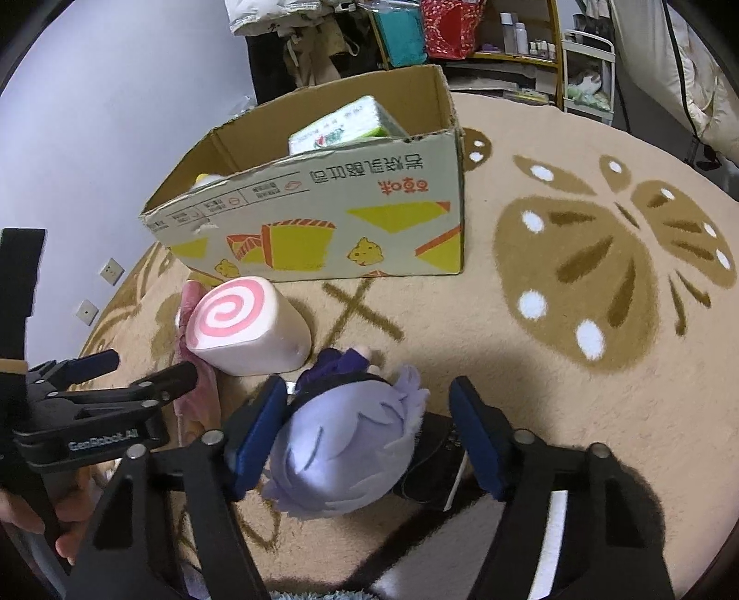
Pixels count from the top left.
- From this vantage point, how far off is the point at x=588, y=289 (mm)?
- 156 mm
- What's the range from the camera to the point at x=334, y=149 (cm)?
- 11.7 cm
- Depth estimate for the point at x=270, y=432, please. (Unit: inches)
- 3.4 in
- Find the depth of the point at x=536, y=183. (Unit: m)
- 0.218 m
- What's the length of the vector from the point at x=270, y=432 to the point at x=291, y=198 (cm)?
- 12.1 cm
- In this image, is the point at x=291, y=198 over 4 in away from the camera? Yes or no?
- Yes
